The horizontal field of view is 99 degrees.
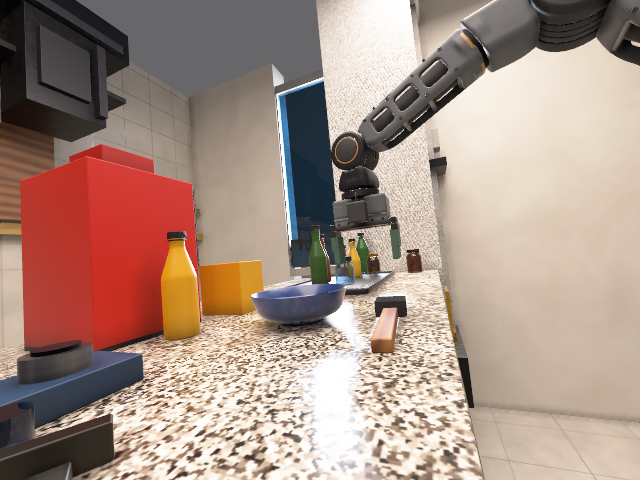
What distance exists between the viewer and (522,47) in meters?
0.37

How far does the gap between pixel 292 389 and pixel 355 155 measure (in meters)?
0.37

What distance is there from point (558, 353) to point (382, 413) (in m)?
1.97

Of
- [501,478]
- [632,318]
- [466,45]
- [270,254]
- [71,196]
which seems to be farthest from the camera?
[270,254]

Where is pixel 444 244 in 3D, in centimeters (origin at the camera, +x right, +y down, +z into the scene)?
(74.7, 2.7, 165.0)

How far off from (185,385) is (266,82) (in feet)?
8.51

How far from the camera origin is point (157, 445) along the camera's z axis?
0.18 meters

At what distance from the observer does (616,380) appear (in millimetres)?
1471

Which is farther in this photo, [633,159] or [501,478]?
[633,159]

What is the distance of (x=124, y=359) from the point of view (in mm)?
280

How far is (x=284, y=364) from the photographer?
300mm

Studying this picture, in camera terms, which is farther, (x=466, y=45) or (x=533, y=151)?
(x=533, y=151)

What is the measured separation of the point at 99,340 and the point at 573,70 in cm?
239.8

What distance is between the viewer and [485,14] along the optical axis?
36.5 centimetres

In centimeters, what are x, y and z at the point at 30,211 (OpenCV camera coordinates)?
(-50.2, -4.9, 47.7)

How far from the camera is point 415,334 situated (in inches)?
14.21

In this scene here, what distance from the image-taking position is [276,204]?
2.30 m

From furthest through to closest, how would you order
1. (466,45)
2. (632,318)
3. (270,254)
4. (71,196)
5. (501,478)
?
(270,254) → (632,318) → (501,478) → (71,196) → (466,45)

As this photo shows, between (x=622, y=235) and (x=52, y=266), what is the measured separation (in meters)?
2.30

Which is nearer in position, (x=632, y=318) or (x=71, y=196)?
(x=71, y=196)

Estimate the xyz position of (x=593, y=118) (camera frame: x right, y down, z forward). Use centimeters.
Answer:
(152.4, -67.7, 153.2)

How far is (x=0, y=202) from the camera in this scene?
1357 mm

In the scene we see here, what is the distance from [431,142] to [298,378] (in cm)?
175.4
